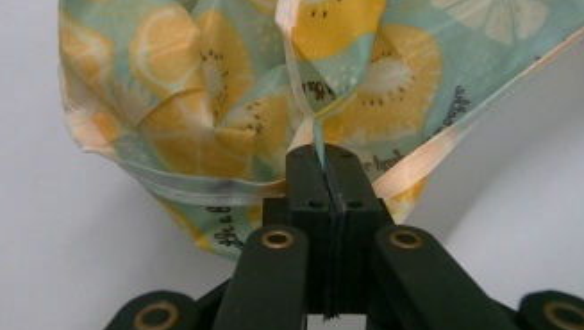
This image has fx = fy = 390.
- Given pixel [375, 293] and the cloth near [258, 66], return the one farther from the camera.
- The cloth near [258, 66].
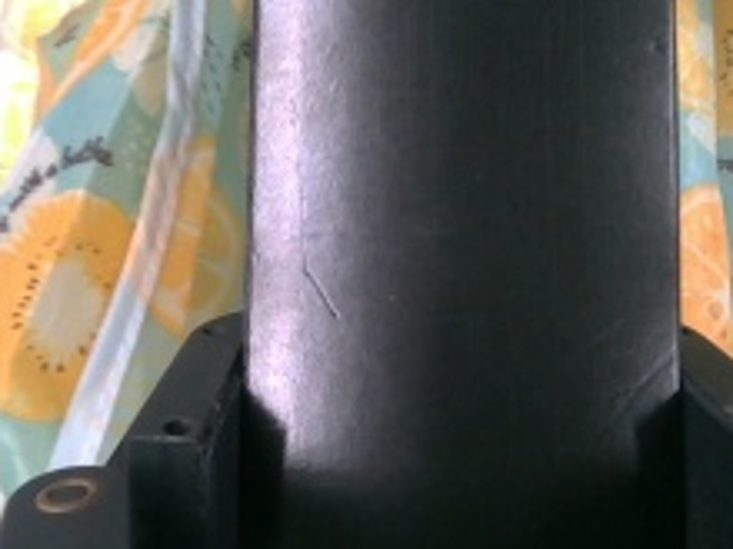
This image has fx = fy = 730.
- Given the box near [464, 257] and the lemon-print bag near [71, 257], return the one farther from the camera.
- The lemon-print bag.
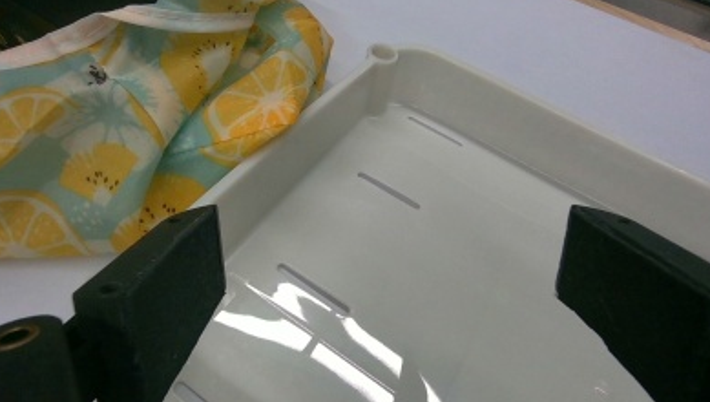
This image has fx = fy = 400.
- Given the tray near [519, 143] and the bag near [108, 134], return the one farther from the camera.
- The tray.
